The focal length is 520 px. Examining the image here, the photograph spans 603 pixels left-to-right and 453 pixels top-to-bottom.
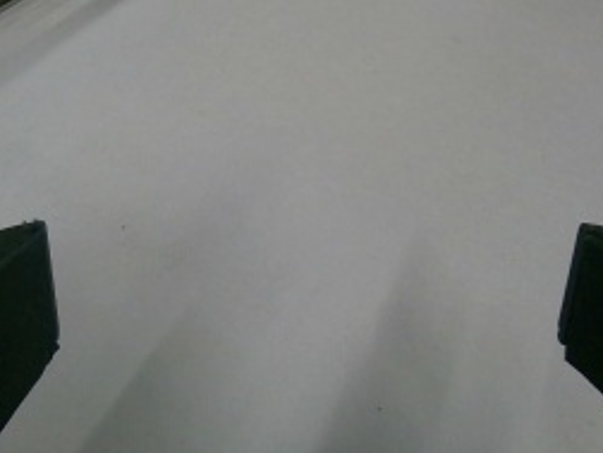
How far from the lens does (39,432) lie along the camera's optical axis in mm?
107

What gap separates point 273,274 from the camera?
0.463 feet

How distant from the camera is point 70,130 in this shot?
0.156 m

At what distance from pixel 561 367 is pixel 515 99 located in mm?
110

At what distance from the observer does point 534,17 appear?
9.82 inches

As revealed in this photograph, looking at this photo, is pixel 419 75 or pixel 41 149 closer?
pixel 41 149

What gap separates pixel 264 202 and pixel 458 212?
0.062 m

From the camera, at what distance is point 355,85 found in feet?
0.639

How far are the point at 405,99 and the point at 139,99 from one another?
97 mm

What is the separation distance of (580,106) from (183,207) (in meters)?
0.165

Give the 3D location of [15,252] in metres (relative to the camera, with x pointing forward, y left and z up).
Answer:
(0.071, 0.041, -0.004)

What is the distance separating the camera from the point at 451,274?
0.503 feet

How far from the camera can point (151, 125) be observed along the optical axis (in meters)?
0.163

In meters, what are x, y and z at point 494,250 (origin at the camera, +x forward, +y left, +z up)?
(0.162, -0.058, -0.007)

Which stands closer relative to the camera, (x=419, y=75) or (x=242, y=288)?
(x=242, y=288)

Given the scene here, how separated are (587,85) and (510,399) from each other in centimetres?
15.1

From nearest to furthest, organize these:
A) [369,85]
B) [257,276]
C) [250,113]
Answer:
[257,276] → [250,113] → [369,85]

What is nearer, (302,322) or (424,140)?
(302,322)

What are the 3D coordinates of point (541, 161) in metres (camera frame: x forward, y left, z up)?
(0.190, -0.085, 0.023)

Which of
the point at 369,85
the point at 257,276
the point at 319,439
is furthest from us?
the point at 369,85

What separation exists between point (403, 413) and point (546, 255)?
2.86 inches

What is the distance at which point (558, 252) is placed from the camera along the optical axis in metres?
0.167

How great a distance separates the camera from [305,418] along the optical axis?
12.2 centimetres
